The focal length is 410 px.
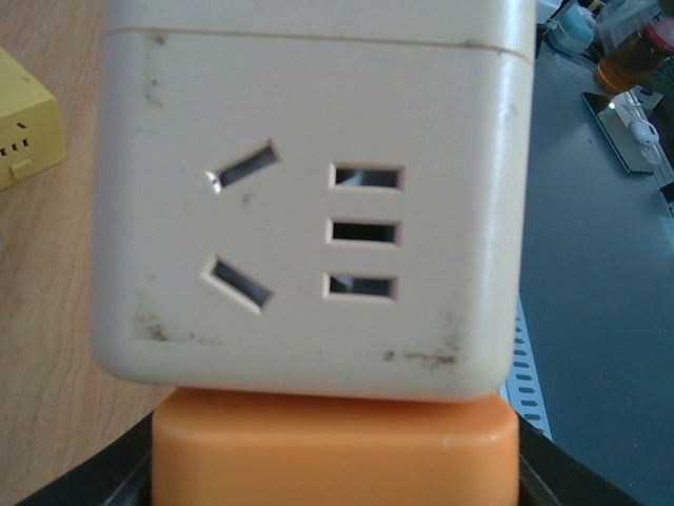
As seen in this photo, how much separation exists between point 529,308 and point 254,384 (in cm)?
41.2

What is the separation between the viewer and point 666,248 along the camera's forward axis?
0.58 metres

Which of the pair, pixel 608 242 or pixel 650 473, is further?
pixel 608 242

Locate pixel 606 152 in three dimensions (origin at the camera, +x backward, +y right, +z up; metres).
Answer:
(-0.642, 0.428, 0.153)

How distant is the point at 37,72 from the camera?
299 mm

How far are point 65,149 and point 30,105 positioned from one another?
61mm

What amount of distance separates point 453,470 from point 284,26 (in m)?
0.06

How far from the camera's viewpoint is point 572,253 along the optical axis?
1.571ft

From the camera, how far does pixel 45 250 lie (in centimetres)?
24.9

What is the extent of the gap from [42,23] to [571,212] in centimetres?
57.9

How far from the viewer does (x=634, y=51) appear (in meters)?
0.71

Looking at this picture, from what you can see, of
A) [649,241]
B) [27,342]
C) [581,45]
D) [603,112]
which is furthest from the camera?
[581,45]

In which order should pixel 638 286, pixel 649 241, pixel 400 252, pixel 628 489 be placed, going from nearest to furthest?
pixel 400 252 → pixel 628 489 → pixel 638 286 → pixel 649 241

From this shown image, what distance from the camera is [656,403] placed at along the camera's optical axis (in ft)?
1.38

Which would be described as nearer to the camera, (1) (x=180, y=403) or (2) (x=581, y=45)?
(1) (x=180, y=403)

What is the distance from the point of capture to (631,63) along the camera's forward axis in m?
0.71

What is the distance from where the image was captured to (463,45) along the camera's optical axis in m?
0.05

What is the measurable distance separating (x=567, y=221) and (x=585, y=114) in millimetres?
283

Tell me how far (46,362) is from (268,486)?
23.2 cm

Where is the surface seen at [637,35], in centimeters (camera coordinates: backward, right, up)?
(-70.1, 52.1, 36.7)

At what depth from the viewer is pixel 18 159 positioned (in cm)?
24.4

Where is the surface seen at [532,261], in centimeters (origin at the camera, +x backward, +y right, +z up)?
(-44.1, 21.3, -1.3)

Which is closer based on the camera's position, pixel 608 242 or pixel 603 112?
pixel 608 242
